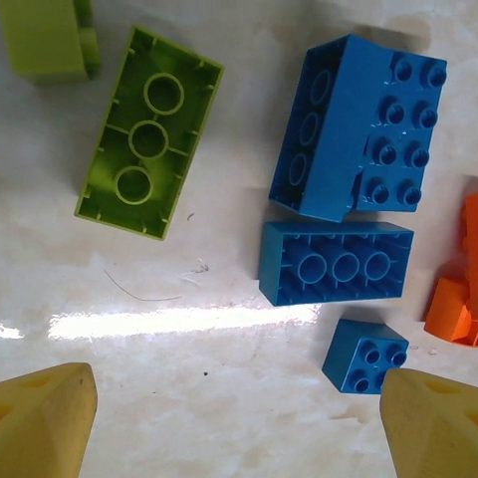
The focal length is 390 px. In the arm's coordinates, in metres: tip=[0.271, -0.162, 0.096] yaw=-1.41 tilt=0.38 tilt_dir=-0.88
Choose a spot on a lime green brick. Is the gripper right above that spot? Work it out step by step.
Lime green brick: at (49, 34)
Going straight down, the gripper lands at: (176, 273)
Offset right in the image: about -0.038 m
Offset up in the image: about 0.084 m
Image right, in the arm's axes = (cos(yaw), sin(yaw)) = (cos(-1.41), sin(-1.41)) = (0.160, -0.987)
Image up, in the arm's axes = (-sin(yaw), cos(yaw)) = (0.987, 0.160)
Move = offset right * image right + offset up * image up = -0.038 * (0.160, -0.987) + 0.084 * (0.987, 0.160) = (0.077, 0.051) m
Target = tip + move = (0.271, -0.162) + (0.077, 0.051) = (0.348, -0.111) m
Distance to move = sqrt(0.077^2 + 0.051^2) = 0.092 m
Lined up (within 0.02 m)? 0.092 >= 0.02, so no
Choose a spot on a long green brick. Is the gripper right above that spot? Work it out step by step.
Long green brick: at (166, 87)
Going straight down, the gripper lands at: (176, 273)
Offset right in the image: about -0.003 m
Offset up in the image: about 0.073 m
Image right, in the arm's axes = (cos(yaw), sin(yaw)) = (cos(-1.41), sin(-1.41)) = (0.160, -0.987)
Image up, in the arm's axes = (-sin(yaw), cos(yaw)) = (0.987, 0.160)
Move = offset right * image right + offset up * image up = -0.003 * (0.160, -0.987) + 0.073 * (0.987, 0.160) = (0.072, 0.015) m
Target = tip + move = (0.271, -0.162) + (0.072, 0.015) = (0.343, -0.147) m
Distance to move = sqrt(0.072^2 + 0.015^2) = 0.074 m
Lined up (within 0.02 m)? 0.074 >= 0.02, so no
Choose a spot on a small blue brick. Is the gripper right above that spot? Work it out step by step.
Small blue brick: at (355, 151)
Going straight down, the gripper lands at: (176, 273)
Offset right in the image: about 0.062 m
Offset up in the image: about 0.052 m
Image right, in the arm's axes = (cos(yaw), sin(yaw)) = (cos(-1.41), sin(-1.41)) = (0.160, -0.987)
Image up, in the arm's axes = (-sin(yaw), cos(yaw)) = (0.987, 0.160)
Move = offset right * image right + offset up * image up = 0.062 * (0.160, -0.987) + 0.052 * (0.987, 0.160) = (0.061, -0.053) m
Target = tip + move = (0.271, -0.162) + (0.061, -0.053) = (0.332, -0.215) m
Distance to move = sqrt(0.061^2 + (-0.053)^2) = 0.081 m
Lined up (within 0.02 m)? 0.081 >= 0.02, so no
